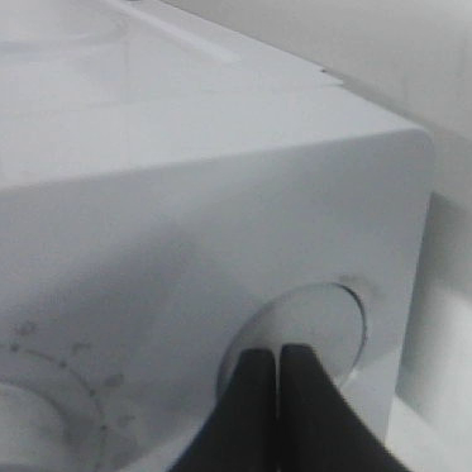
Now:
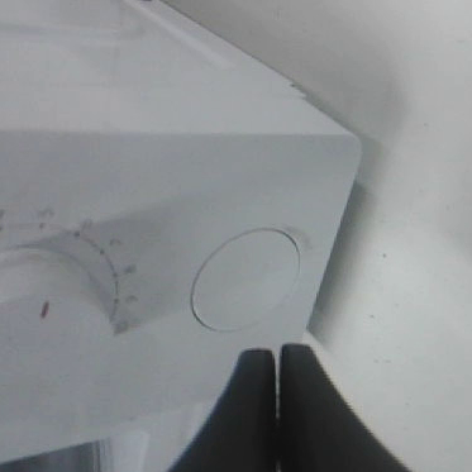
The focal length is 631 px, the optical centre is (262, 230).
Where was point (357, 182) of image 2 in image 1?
[436, 194]
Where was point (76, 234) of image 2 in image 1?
[13, 348]
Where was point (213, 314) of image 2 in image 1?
hidden
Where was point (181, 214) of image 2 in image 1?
[177, 288]
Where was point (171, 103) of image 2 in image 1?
[147, 123]
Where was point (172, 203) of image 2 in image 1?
[160, 274]
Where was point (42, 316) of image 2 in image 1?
out of view
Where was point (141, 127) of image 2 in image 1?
[91, 168]
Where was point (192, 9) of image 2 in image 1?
[197, 5]
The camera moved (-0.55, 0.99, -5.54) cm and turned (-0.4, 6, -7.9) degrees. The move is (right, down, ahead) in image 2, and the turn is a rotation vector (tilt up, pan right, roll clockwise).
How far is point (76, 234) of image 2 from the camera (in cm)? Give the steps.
Match in image 1: (13, 348)
Lens distortion: small
Corrected for the turn = (13, 348) rotated by (0.4, -6, 7.9) degrees = (-81, 308)
Disparity in x = -81 − 76 = -157 px
Pixels from centre = -81 − 262 = -343 px
Depth = (focal length × move right − pixels from centre × move ahead) ÷ disparity = (631 × (-0.55) − (-343) × (-5.54)) ÷ (-157) = (-347.05 − 1900.22) ÷ (-157) = -2247.27 ÷ (-157) = 14.3 cm
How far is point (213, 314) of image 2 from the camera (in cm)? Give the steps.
Match in image 1: hidden, so can't triangulate
Estimated depth ≈ 17.9 cm
